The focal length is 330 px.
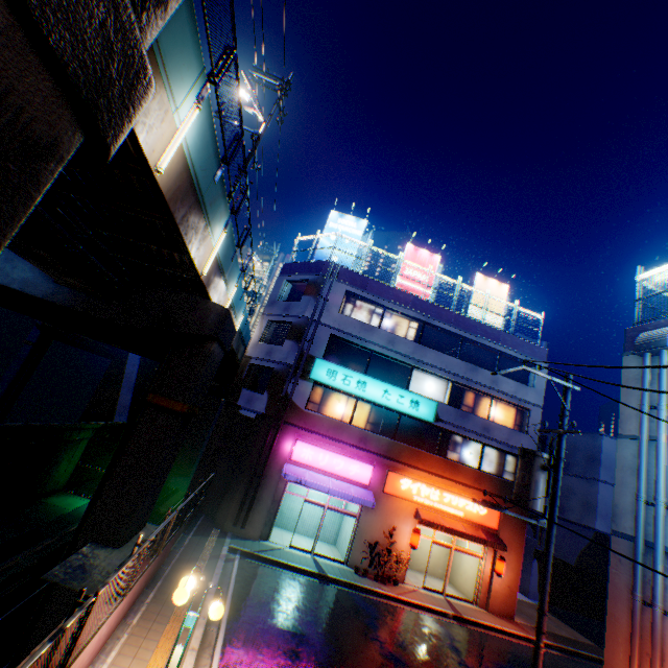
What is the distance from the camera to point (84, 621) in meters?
4.98

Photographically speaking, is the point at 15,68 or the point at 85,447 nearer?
the point at 15,68

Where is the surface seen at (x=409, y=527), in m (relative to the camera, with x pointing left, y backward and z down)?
(-4.15, -18.31, 10.62)

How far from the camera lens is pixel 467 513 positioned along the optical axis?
746 inches

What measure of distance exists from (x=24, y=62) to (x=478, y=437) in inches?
878

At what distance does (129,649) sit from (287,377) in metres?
12.4

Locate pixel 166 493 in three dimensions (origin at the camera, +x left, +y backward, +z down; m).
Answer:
(21.79, -43.44, 20.70)

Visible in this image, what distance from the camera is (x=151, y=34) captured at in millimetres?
4344

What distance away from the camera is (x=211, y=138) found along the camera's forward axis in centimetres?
852

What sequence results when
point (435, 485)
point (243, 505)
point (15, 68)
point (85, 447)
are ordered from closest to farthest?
point (15, 68) → point (243, 505) → point (435, 485) → point (85, 447)

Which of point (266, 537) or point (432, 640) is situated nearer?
point (432, 640)

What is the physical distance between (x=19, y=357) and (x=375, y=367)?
53168mm

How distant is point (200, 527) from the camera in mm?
15648

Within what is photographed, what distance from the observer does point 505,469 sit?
2056 cm

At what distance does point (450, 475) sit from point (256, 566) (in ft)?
37.1

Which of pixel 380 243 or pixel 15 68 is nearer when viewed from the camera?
pixel 15 68

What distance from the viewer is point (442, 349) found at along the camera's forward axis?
2177 cm

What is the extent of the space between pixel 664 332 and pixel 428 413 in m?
11.4

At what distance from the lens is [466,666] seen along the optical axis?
1194 cm

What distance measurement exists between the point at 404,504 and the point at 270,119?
66.9 ft

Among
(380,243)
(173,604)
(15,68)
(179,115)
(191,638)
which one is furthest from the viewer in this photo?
(380,243)

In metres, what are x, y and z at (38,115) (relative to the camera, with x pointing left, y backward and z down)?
(2.89, -3.26, -2.13)

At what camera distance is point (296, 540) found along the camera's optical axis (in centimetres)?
1859
